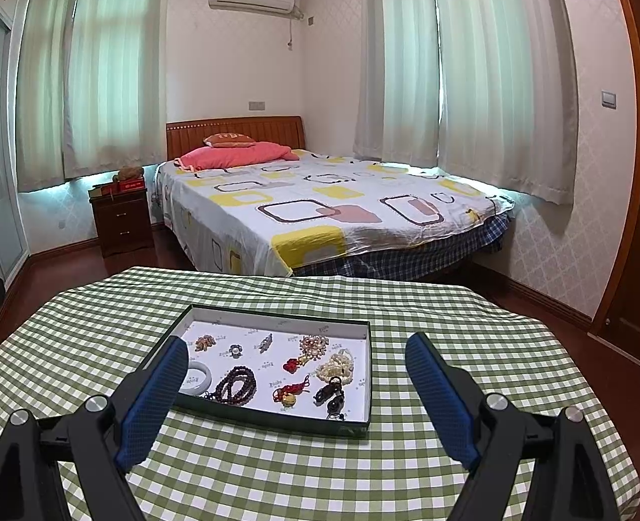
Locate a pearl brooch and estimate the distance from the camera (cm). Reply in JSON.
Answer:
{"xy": [313, 346], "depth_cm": 49.3}

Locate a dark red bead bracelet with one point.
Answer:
(236,383)

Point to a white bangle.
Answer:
(197, 378)

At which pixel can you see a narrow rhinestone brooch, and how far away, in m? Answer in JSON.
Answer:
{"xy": [266, 342], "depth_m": 0.499}

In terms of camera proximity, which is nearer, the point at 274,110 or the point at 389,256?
the point at 389,256

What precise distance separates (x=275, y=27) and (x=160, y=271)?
2876 millimetres

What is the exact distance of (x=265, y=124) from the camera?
8.962ft

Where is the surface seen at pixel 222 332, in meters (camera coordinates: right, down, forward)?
(-0.171, 0.129, 0.519)

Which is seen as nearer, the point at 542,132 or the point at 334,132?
the point at 542,132

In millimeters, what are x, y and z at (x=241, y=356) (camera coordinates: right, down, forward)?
(-124, 154, 465)

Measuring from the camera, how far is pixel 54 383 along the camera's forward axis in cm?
33.6

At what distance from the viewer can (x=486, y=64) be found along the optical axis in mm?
1269

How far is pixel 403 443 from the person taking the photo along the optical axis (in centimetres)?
32.4

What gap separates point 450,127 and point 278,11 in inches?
84.97

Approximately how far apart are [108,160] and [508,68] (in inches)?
111.46

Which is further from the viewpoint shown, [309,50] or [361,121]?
[309,50]

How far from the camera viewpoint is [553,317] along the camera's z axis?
1336mm

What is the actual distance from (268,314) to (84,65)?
8.271ft

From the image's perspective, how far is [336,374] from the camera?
434mm

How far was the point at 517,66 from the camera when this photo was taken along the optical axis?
1132mm

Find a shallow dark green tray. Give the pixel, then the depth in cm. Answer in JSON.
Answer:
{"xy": [270, 420], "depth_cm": 33.6}

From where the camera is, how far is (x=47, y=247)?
1.868 meters
